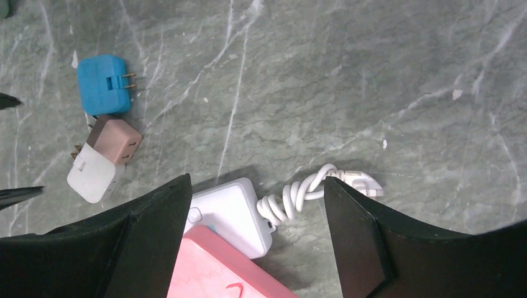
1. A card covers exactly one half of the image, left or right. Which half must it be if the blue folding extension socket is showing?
right
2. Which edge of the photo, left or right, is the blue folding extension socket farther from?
right
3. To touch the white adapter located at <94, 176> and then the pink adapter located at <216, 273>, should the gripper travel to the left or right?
right
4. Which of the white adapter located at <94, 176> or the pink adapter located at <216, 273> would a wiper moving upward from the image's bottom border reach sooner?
the pink adapter
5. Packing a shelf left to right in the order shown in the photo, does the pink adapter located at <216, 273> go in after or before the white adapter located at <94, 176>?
after
